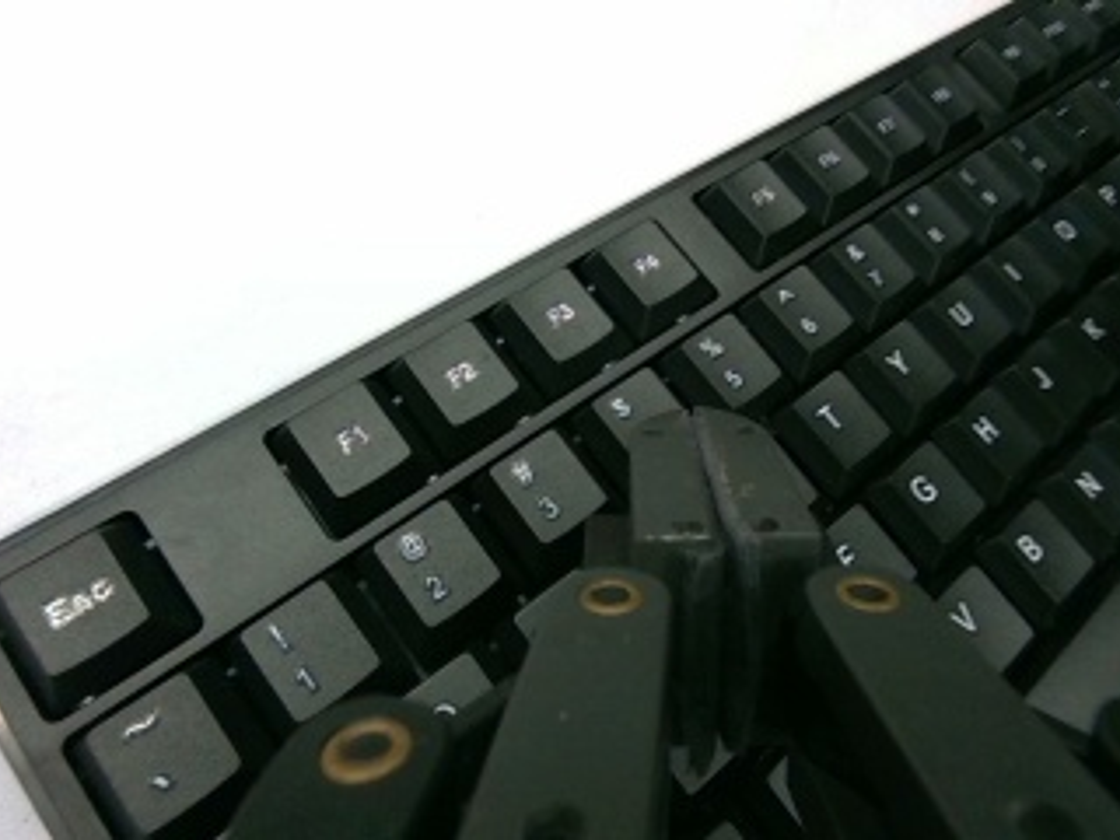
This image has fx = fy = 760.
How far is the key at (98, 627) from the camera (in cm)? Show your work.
Actual span: about 1.8 cm
Edge pixels: (52, 550), (126, 673)
Span in pixels = sqrt((126 - 52)^2 + (673 - 550)^2) = 144 px
Depth = focal length * actual span / span in pixels = 760 * 1.8 / 144 = 9.5 cm
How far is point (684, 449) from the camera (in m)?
0.093
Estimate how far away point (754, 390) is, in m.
0.125
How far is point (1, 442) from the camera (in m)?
0.118
